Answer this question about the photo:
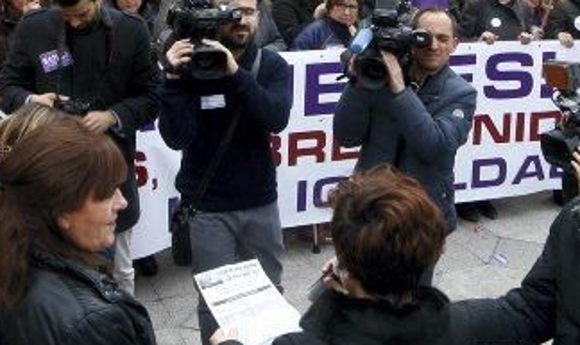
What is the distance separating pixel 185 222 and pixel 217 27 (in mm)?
879

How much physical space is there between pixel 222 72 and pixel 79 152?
5.19 feet

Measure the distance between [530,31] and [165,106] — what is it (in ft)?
14.3

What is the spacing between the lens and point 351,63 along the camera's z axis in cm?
384

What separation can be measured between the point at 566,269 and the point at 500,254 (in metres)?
3.84

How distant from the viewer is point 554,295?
268 cm

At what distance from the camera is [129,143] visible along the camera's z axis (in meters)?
4.43

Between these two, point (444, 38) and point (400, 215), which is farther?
point (444, 38)

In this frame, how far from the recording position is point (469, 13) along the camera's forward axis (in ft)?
25.2

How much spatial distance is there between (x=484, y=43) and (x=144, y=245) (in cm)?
273

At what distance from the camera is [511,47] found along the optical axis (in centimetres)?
664

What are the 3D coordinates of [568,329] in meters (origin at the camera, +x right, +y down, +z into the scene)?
(0.74, 0.42, 2.52)

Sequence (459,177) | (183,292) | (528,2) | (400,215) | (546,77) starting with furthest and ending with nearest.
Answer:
(528,2)
(459,177)
(183,292)
(546,77)
(400,215)

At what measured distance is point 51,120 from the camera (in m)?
2.68

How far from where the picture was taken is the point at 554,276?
267 centimetres

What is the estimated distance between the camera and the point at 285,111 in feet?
13.3

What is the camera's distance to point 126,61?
175 inches

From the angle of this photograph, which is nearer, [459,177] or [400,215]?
[400,215]

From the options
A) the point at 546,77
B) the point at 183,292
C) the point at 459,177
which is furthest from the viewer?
the point at 459,177

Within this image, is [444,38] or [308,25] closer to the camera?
[444,38]

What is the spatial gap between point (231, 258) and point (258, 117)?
0.66 meters

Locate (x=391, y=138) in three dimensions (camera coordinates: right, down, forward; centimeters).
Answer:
(43, -15, 398)

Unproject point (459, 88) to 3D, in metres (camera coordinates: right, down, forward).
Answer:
(0.74, -0.37, 4.08)
